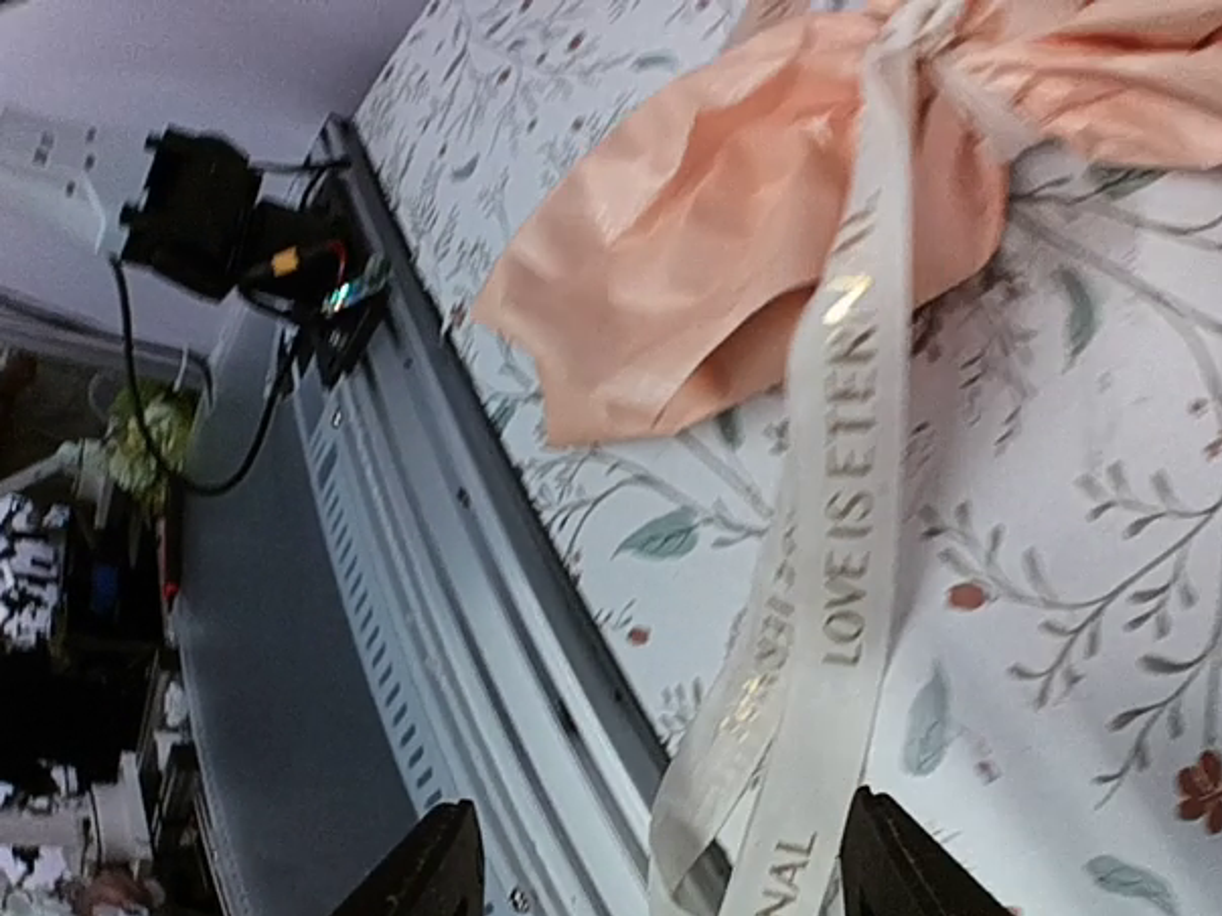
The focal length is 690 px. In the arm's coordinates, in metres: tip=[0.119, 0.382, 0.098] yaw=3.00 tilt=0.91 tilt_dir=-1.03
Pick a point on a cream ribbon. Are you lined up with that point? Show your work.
Cream ribbon: pixel (791, 708)
Spot straight below the gripper: (885, 741)
Gap right in the picture ~ -0.024 m
Gap up in the picture ~ 0.009 m
Picture right, in the arm's axes = (cos(yaw), sin(yaw)) = (cos(3.00), sin(3.00)) = (-0.990, 0.141)
Picture up, in the arm's axes = (-sin(yaw), cos(yaw)) = (-0.141, -0.990)
Move = gap right * picture right + gap up * picture up = -0.024 * (-0.990, 0.141) + 0.009 * (-0.141, -0.990) = (0.022, -0.012) m
New position = tip + move = (0.119, 0.382) + (0.022, -0.012) = (0.141, 0.370) m
Distance to move = sqrt(0.022**2 + (-0.012)**2) = 0.025 m
Lined up (within 0.02 m)? 0.025 >= 0.02, so no
